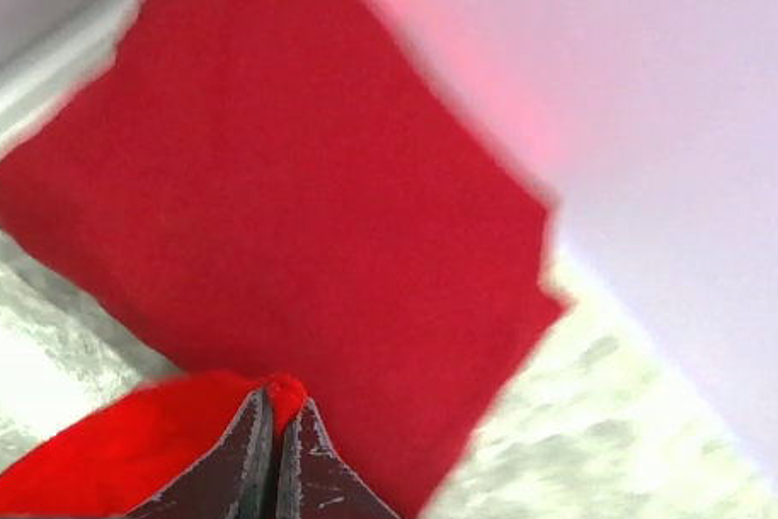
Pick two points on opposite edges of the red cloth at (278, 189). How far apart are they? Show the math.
Physical size ≈ 24.3 cm
Endpoints: (120, 47), (498, 387)
Apparent size = √((498 - 120)² + (387 - 47)²) = 508 px
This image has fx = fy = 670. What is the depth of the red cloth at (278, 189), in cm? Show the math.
Depth = focal length · physical size / apparent size = 670 · 24.3 / 508 = 32.0 cm
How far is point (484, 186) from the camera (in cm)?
37.8
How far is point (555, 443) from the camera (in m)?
0.451
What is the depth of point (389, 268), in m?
0.328
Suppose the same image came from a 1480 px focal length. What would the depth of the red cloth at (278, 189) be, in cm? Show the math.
Depth = focal length · physical size / apparent size = 1480 · 24.3 / 508 = 70.8 cm
